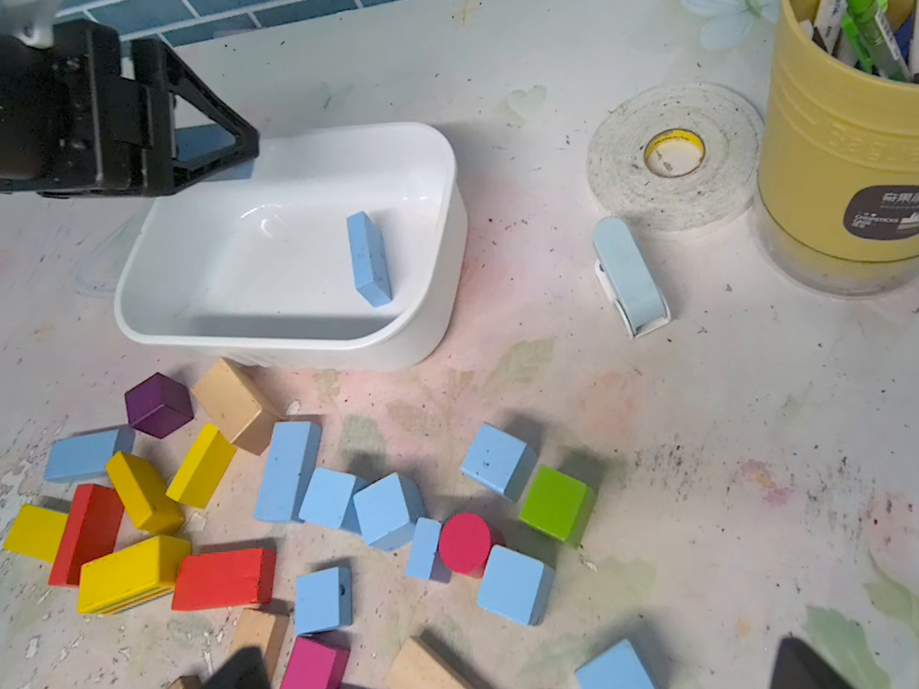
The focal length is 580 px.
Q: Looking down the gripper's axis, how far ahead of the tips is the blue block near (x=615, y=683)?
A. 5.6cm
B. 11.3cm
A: B. 11.3cm
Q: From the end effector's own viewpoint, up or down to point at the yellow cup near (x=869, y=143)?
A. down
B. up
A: B. up
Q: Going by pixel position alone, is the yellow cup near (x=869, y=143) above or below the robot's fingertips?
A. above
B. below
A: A. above
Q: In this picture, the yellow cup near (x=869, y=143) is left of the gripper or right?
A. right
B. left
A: A. right
